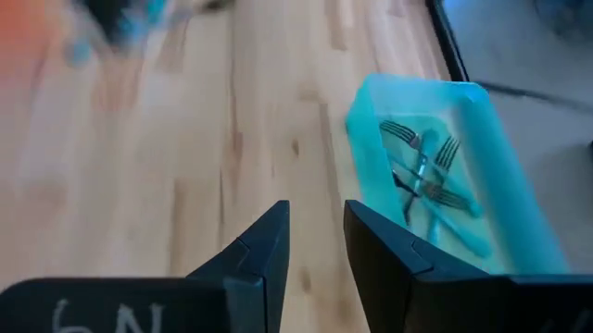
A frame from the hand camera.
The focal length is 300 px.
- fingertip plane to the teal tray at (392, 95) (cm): 29.3
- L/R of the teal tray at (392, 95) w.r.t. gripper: right
